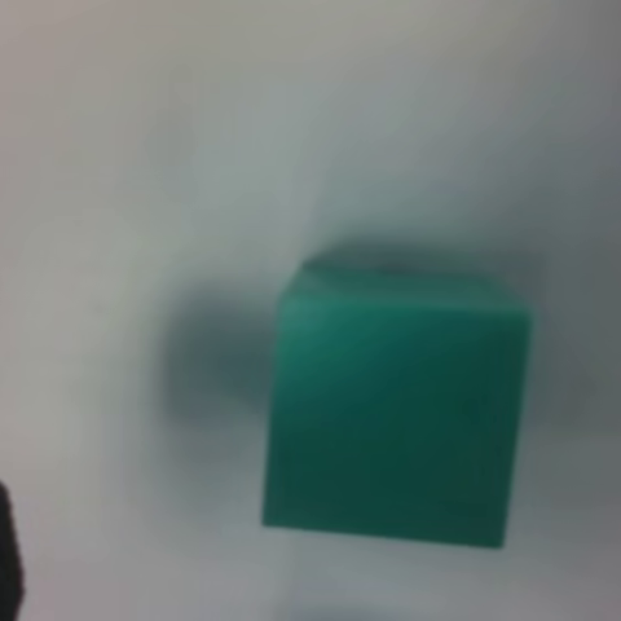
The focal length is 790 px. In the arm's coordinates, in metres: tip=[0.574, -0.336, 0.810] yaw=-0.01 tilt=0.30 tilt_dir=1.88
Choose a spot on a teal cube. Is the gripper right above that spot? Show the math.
Teal cube: at (393, 408)
Where the gripper would land: (323, 496)
Offset right in the image ≈ 0.011 m
Offset up in the image ≈ 0.015 m
Image right, in the arm's axes = (cos(yaw), sin(yaw)) = (cos(-0.01), sin(-0.01)) = (1.000, -0.010)
Image up, in the arm's axes = (-sin(yaw), cos(yaw)) = (0.010, 1.000)
Move = offset right × image right + offset up × image up = 0.011 × (1.000, -0.010) + 0.015 × (0.010, 1.000) = (0.011, 0.015) m
New position = tip + move = (0.574, -0.336) + (0.011, 0.015) = (0.585, -0.321) m
Distance to move = √(0.011² + 0.015²) = 0.019 m
Lined up (within 0.02 m)? 0.019 < 0.02, so yes
